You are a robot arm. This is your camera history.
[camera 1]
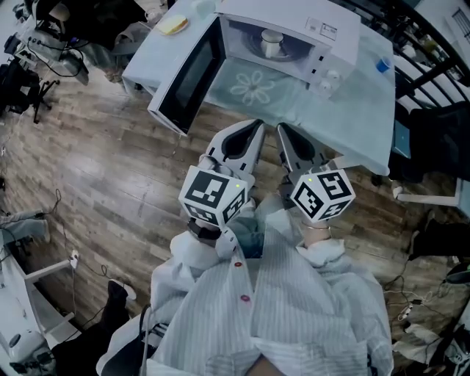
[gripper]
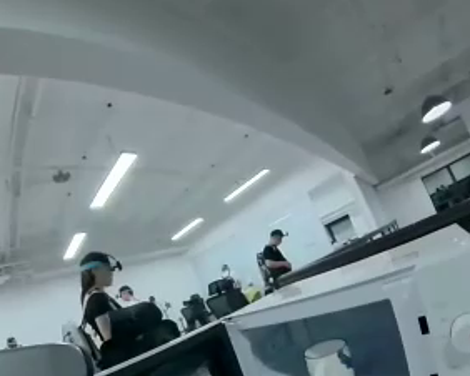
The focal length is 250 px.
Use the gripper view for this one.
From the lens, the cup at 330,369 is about 0.3m away.
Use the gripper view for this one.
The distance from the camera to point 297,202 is 5.4m.
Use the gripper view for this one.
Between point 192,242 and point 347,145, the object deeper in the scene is point 192,242.
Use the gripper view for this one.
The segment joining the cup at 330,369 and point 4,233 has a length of 5.1m.
